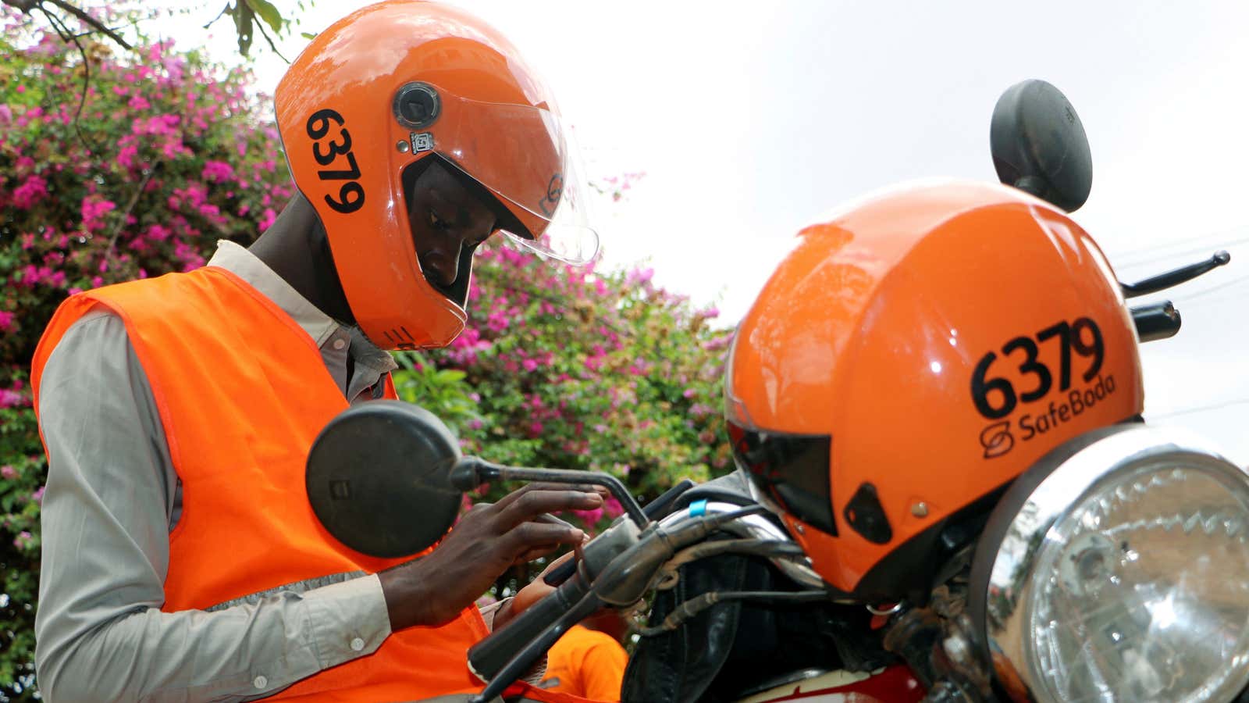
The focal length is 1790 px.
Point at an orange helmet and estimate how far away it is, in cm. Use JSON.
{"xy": [921, 370], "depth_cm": 114.1}
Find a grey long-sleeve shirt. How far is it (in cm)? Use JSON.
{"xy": [140, 519], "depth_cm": 150.3}
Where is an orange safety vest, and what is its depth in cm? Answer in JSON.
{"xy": [256, 469], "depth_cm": 156.3}
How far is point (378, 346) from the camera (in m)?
1.84
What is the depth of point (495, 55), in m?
1.83
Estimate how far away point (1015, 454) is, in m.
1.14
